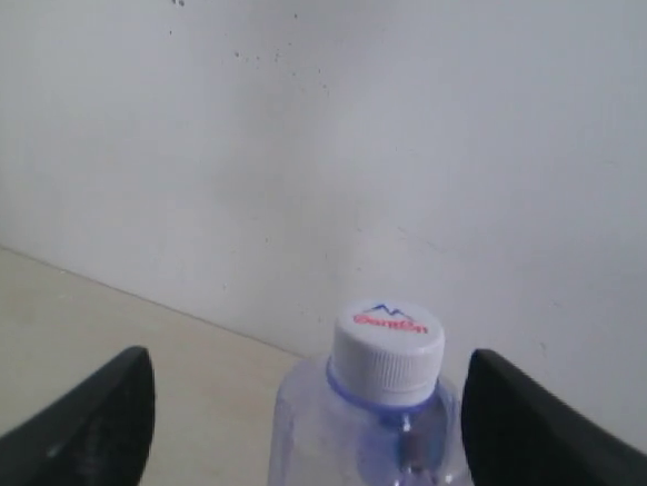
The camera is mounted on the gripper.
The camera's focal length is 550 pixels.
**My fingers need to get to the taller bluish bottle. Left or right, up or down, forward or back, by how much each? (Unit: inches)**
0.6 inches right, 1.5 inches down, 0.9 inches forward

